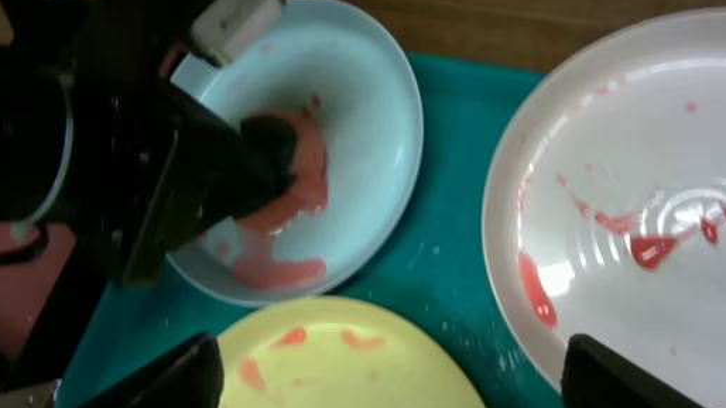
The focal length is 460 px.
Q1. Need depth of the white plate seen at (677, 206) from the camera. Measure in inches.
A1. about 7.7 inches

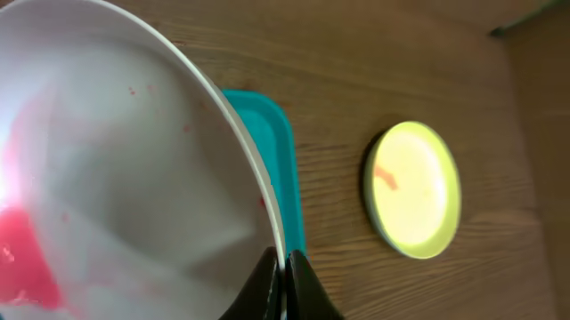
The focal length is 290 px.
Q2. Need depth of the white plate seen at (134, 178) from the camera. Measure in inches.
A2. about 5.2 inches

